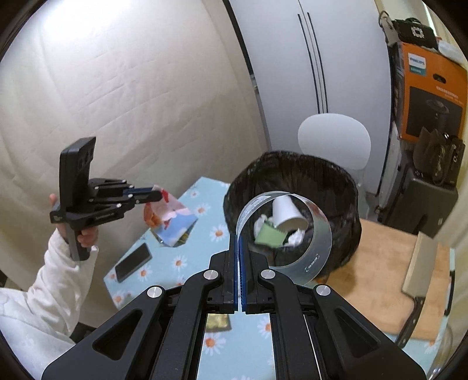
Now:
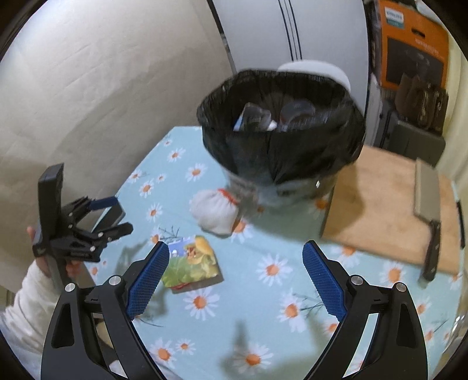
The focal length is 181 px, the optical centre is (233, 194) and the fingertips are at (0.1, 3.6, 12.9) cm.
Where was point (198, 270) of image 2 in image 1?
[213, 321]
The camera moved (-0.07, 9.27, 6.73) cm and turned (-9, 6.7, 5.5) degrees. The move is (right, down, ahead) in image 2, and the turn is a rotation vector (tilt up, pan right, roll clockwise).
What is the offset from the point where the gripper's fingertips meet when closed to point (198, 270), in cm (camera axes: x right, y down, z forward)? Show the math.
In image 1: (213, 321)
Lens distortion: too large to triangulate
Estimated depth ≈ 26.5 cm
Right of the camera ≈ -5.5 cm
Down from the camera ≈ 12.1 cm
Offset = (right, down, depth) - fingertips = (-5.5, 12.1, 26.5) - (0.1, 3.6, 12.9) = (-5.6, 8.5, 13.6) cm
Is that point where the fingertips would close? no
